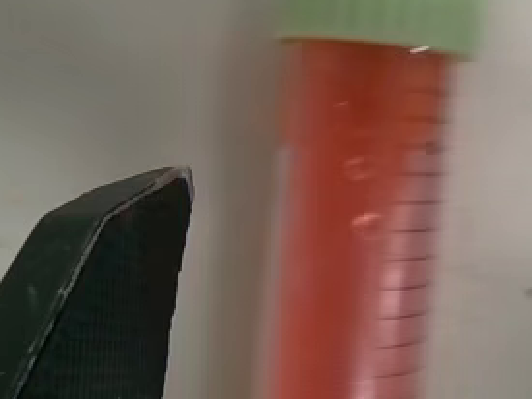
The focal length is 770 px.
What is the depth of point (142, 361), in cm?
8.0
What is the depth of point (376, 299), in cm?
13.5
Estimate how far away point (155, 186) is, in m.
0.09
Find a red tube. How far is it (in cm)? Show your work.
Position in the image: (366, 318)
Edge pixels: (269, 273), (429, 283)
Apparent size = √((429 - 269)² + (283 - 273)²) = 160 px
True size ≈ 2.9 cm
Distance from the camera = focal length × true size / apparent size = 770 × 2.9 / 160 = 14.0 cm
